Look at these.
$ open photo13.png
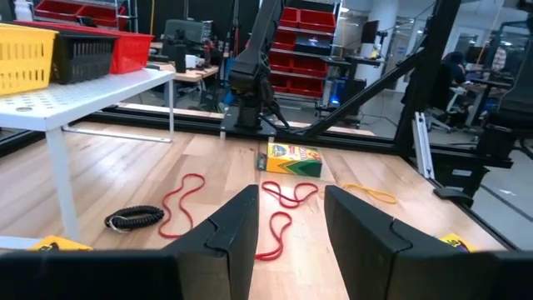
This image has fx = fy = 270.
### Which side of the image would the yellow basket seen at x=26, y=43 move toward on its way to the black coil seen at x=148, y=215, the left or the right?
right

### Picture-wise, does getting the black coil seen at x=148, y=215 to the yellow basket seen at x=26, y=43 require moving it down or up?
up

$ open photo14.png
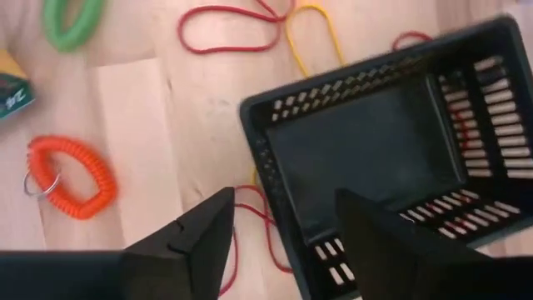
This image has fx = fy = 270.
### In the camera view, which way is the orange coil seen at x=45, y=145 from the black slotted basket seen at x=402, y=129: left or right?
left

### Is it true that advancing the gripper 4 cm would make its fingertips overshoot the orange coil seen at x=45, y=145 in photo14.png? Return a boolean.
false

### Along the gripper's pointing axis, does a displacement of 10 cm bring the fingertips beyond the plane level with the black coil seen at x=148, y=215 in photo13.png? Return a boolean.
false

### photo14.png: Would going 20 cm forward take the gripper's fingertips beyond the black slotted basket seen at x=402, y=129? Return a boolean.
true

